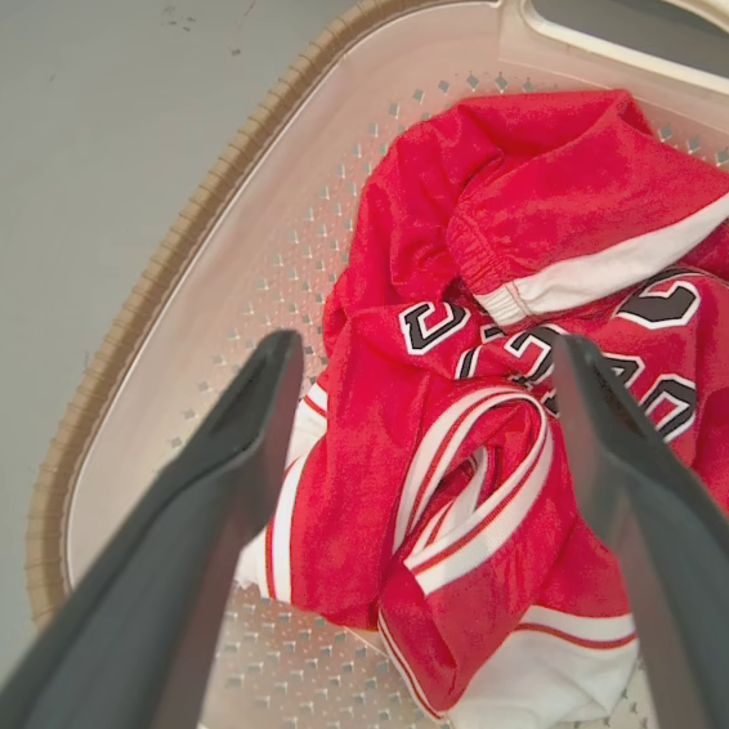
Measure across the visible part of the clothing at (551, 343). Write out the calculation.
Actual span ≈ 22.7 cm
Opposite edges: (378, 629), (669, 149)
Span in pixels = √((669 − 378)² + (629 − 149)²) = 561 px
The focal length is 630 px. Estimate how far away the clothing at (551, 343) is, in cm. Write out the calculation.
Depth = focal length × actual span / span in pixels = 630 × 22.7 / 561 = 25.5 cm
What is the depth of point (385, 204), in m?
0.303
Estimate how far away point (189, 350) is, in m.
0.250
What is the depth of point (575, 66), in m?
0.257
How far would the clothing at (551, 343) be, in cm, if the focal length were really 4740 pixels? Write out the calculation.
Depth = focal length × actual span / span in pixels = 4740 × 22.7 / 561 = 191.8 cm
